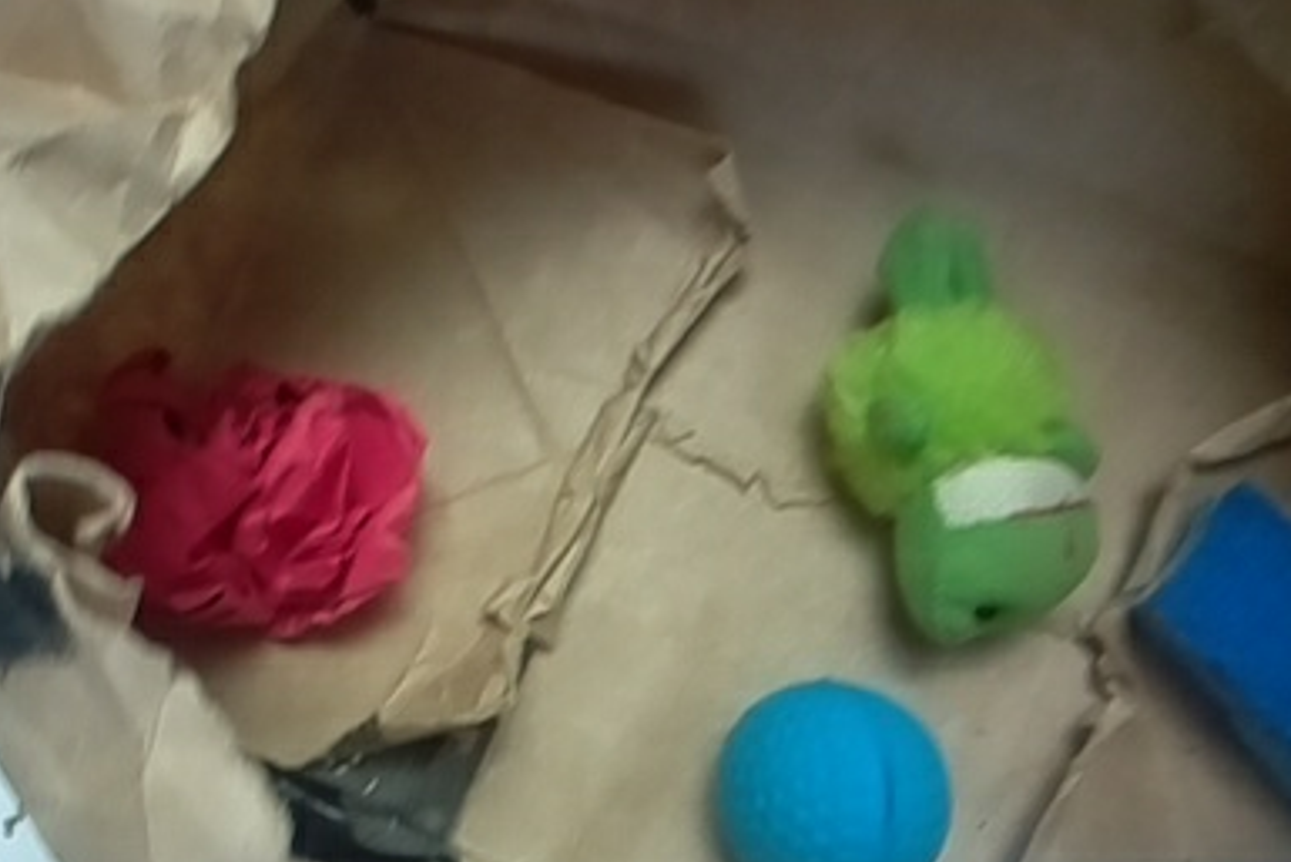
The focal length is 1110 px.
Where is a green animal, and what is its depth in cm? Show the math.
Pixel: (960, 447)
Opposite edges: (882, 288), (1044, 612)
Span in the image = sqrt((1044 - 882)^2 + (612 - 288)^2) = 362 px
Actual span: about 6.7 cm
Distance from the camera = focal length * actual span / span in the image = 1110 * 6.7 / 362 = 20.5 cm
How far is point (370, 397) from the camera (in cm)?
20.2
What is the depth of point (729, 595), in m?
0.221
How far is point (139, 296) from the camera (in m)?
0.219
